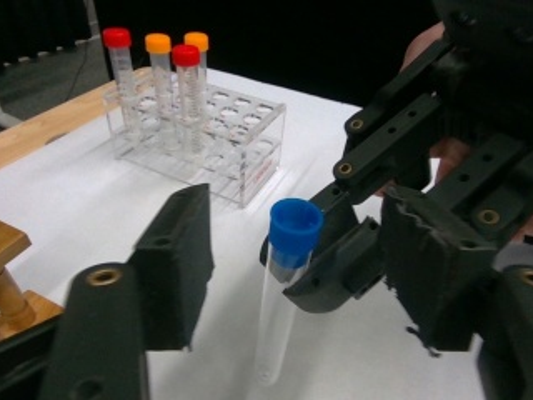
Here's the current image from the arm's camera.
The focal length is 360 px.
Question: Checking: how far is the orange cap seen at (159,45) from the smooth blue plastic cap seen at (295,214)? Tell me briefly.
Answer: My estimate is 26.0 centimeters.

Question: Give me the width of the smooth blue plastic cap seen at (295,214), please. Tell me briefly.
Answer: Around 1.5 centimeters, I'd say.

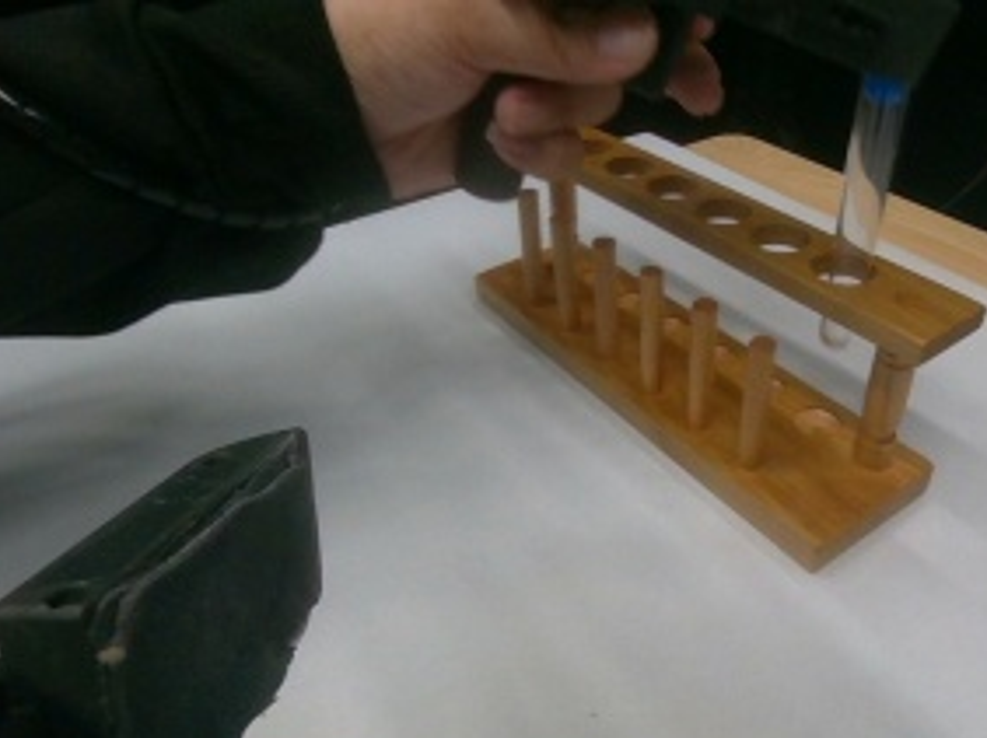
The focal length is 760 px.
Question: Give me the width of the wooden test tube rack, please. Tell me briefly.
Answer: Around 10.4 centimeters, I'd say.

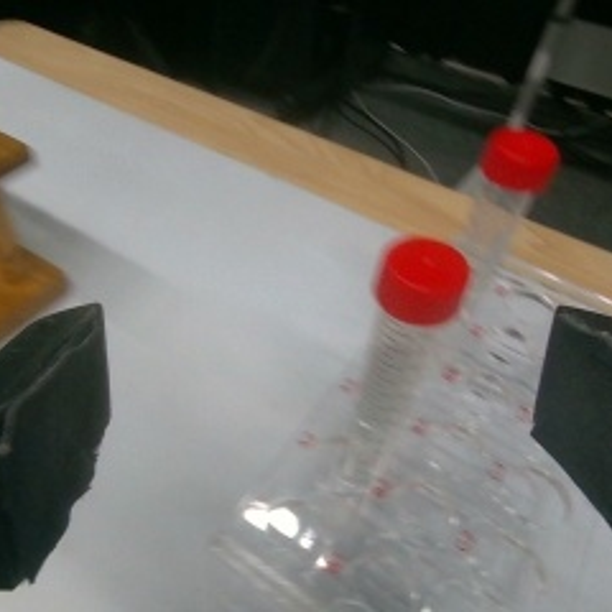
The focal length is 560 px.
Question: Give me the width of the red cap seen at (424,266), please. Tell me briefly.
Answer: Around 1.9 centimeters, I'd say.

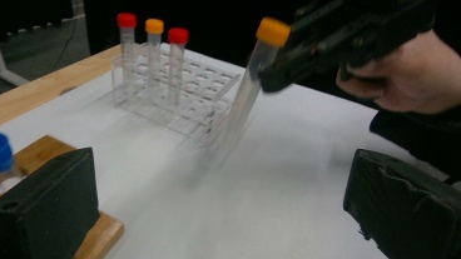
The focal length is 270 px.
Question: Give me the width of the orange cap seen at (273,29), please. Tell me briefly.
Answer: Around 2.1 centimeters, I'd say.

